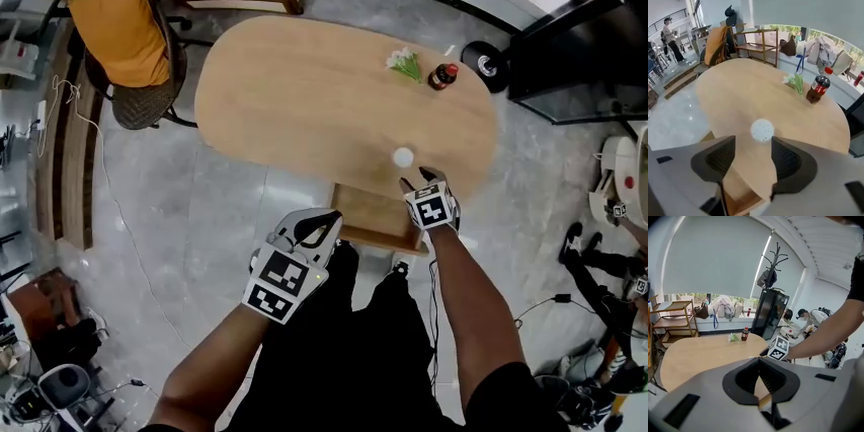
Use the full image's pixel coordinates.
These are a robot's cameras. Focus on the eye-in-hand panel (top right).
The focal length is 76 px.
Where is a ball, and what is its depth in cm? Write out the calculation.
Location: (763, 130)
Edges: (757, 141), (767, 120)
Apparent size = sqrt((767 - 757)^2 + (141 - 120)^2) = 23 px
Real size: about 5.6 cm
Distance = focal length * real size / apparent size = 76 * 5.6 / 23 = 18.5 cm
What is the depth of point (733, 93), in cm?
36.3
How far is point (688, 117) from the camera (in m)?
0.826
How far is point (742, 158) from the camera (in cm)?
18.8
